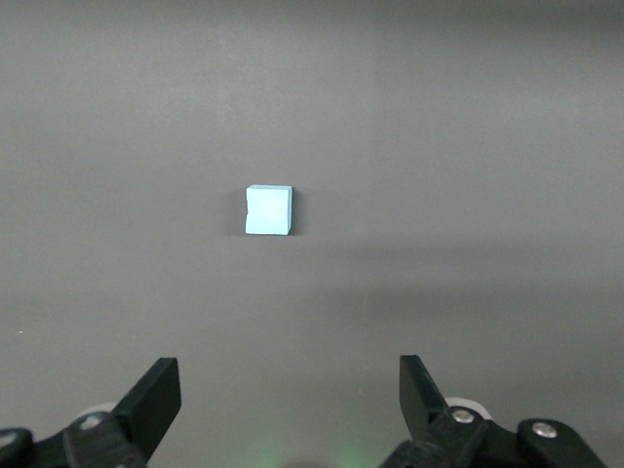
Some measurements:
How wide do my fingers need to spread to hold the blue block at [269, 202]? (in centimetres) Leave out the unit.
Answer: 5.9
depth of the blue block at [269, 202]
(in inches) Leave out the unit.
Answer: 20.2
